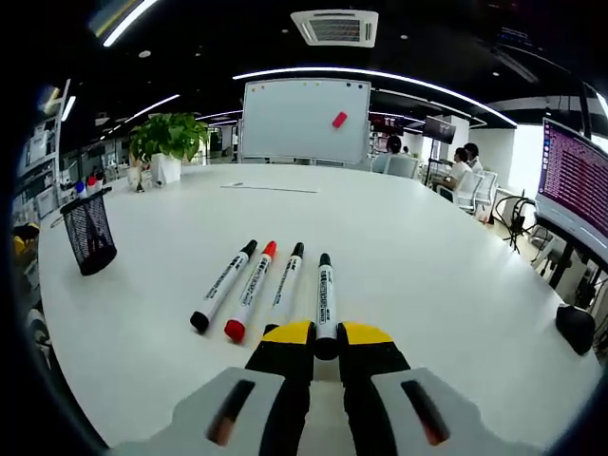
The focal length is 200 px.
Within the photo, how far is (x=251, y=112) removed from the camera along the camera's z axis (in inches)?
47.57

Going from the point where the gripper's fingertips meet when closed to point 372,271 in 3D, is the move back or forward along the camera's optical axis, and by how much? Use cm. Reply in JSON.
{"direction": "forward", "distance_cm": 8.5}

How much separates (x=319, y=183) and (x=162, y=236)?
1.538 ft

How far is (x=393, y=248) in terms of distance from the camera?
26.2cm

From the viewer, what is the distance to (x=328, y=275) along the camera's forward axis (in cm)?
18.0

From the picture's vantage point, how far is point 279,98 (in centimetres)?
114.5

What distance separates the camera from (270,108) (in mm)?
1186

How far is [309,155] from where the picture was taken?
1.30m

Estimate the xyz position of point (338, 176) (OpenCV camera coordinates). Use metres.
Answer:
(0.080, -0.223, 0.780)

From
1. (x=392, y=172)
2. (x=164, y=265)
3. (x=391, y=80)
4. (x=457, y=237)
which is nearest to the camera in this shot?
(x=164, y=265)

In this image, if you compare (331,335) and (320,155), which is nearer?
(331,335)

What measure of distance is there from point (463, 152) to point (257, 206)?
3.08 metres

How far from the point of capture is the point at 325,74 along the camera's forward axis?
11.437ft

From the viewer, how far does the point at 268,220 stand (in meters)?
0.32

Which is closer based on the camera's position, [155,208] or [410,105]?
[155,208]

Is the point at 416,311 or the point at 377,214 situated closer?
the point at 416,311

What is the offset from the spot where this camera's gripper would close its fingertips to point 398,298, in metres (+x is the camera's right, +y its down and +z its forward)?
(0.064, 0.008, 0.044)

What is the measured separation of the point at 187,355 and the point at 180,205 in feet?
1.28

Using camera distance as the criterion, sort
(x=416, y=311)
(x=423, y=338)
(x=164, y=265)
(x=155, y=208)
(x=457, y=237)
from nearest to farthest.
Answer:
1. (x=423, y=338)
2. (x=416, y=311)
3. (x=164, y=265)
4. (x=457, y=237)
5. (x=155, y=208)

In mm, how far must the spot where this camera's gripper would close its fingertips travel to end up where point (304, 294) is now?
51

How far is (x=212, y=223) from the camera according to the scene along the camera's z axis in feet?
0.98

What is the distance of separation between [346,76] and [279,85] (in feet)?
11.99

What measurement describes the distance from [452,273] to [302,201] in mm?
321

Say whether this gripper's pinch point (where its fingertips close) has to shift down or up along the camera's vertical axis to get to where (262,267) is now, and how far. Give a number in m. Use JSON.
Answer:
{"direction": "up", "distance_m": 0.021}

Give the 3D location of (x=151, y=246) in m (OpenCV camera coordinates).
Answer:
(-0.243, 0.021, 0.215)

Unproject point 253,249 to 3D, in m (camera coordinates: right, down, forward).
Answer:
(-0.076, 0.020, 0.224)

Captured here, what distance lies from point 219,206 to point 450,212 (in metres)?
0.57
